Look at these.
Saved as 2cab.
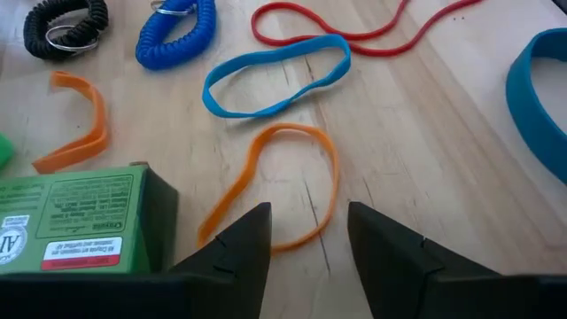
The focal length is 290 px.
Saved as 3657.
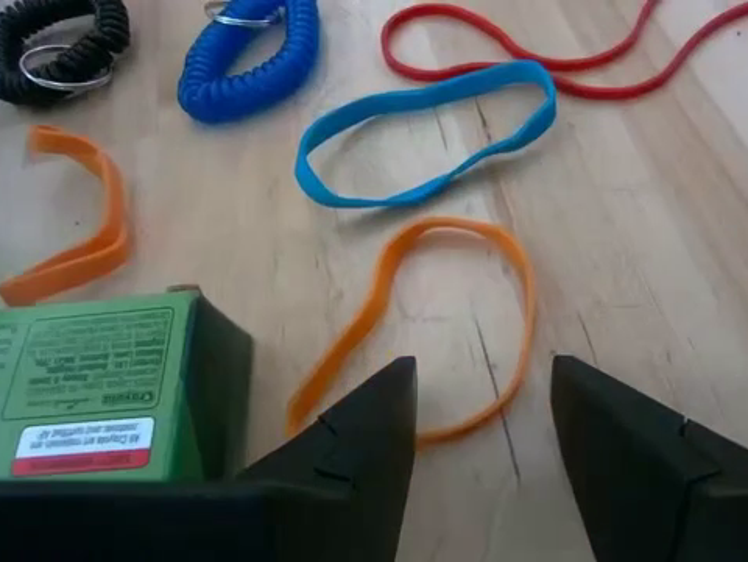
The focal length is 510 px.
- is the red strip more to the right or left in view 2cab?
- left
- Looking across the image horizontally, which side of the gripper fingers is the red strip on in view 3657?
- left
